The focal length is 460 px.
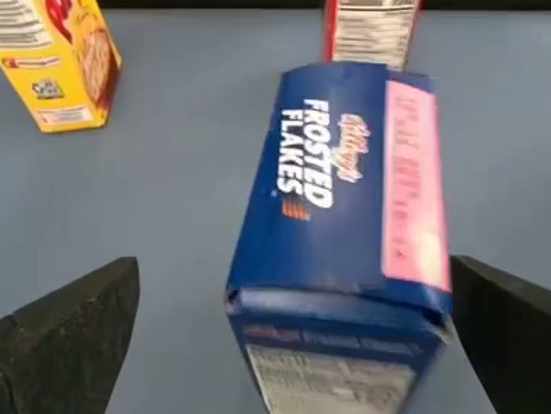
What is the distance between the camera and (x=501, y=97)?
0.288 metres

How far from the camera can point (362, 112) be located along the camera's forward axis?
109 millimetres

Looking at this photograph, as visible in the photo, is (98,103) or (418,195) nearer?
(418,195)

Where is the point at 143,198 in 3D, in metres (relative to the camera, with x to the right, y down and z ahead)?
(-0.076, -0.005, 0.259)

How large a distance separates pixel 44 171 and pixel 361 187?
24.4cm

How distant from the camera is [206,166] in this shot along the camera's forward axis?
0.270m

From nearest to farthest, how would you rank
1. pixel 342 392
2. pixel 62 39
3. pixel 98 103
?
pixel 342 392
pixel 62 39
pixel 98 103

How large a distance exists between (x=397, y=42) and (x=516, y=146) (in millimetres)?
99

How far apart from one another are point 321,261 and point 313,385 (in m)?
0.046

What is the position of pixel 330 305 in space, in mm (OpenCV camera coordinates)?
(10, 18, 85)

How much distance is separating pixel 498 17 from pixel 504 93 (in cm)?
8.9

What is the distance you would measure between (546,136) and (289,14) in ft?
0.683

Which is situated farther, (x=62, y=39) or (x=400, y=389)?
(x=62, y=39)

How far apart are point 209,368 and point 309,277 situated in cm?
13.2

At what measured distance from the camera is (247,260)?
92 millimetres

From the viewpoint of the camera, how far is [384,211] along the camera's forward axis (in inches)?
3.66

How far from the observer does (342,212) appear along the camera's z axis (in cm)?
9.3

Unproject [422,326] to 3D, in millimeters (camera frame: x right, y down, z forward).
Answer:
(26, 21, 83)

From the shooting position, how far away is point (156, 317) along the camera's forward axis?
8.46 inches

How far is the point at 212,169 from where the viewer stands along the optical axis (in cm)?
26.9

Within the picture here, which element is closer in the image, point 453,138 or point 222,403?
point 222,403

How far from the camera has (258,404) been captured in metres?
0.189

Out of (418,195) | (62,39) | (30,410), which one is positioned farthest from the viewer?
(62,39)
